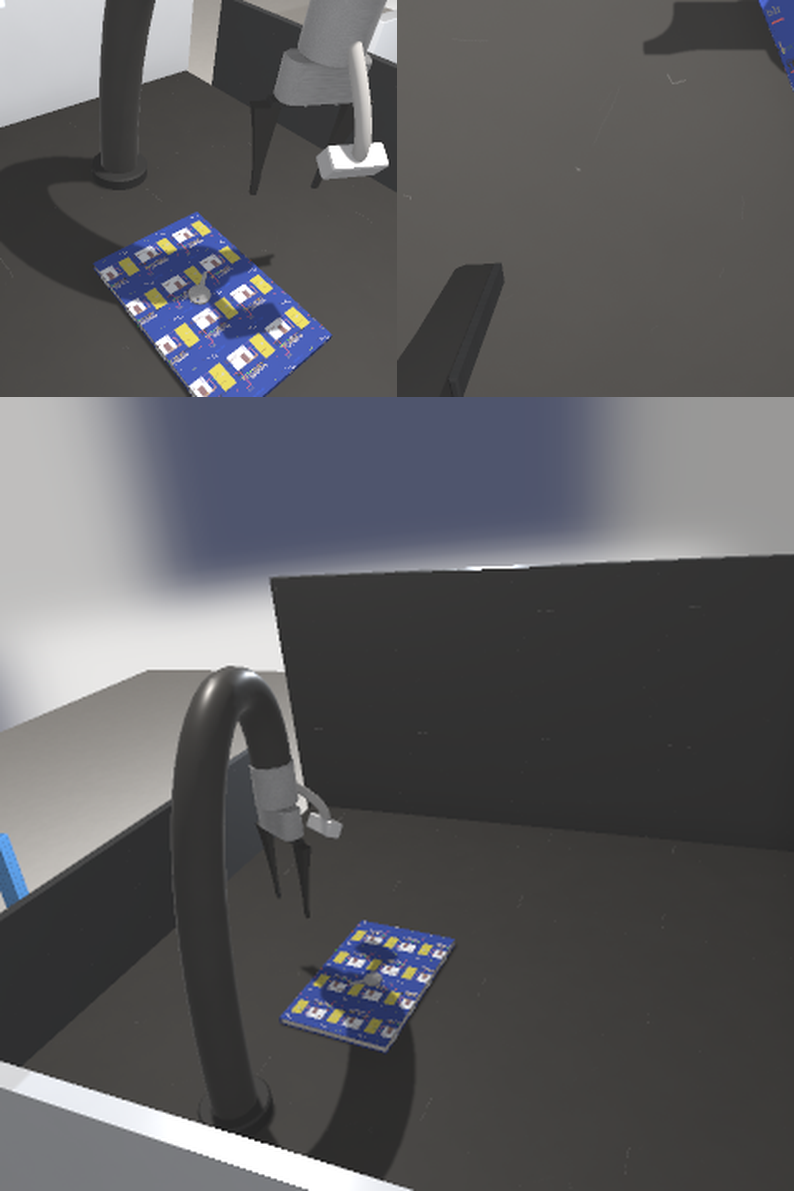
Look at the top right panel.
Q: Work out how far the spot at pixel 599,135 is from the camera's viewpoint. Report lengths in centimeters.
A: 23.6 centimeters
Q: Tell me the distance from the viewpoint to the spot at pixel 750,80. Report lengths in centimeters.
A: 21.8 centimeters
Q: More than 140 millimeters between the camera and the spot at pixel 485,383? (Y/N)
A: Y
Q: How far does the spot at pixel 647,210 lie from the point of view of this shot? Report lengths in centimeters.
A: 25.2 centimeters
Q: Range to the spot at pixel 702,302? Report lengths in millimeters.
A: 275 millimeters
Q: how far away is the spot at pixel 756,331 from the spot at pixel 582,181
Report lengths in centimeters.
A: 10.8 centimeters
